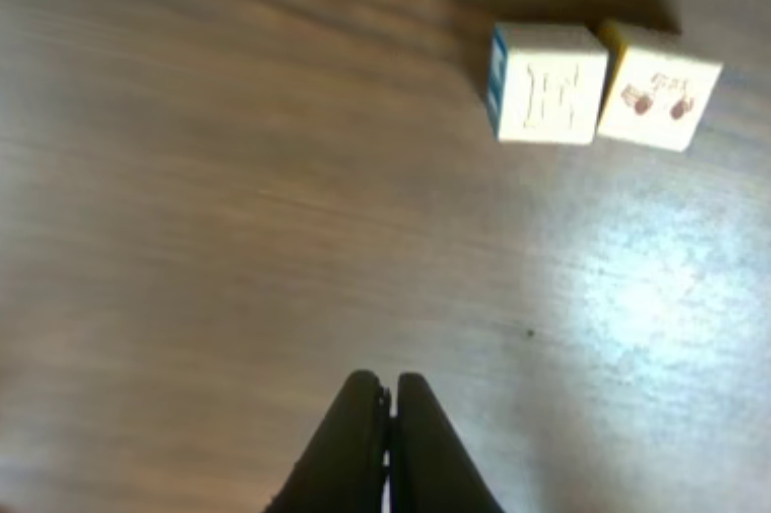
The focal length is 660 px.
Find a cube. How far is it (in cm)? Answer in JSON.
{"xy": [548, 57], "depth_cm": 19.9}
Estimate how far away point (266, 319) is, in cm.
28.4
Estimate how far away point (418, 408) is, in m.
0.079
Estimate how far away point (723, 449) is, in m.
0.318
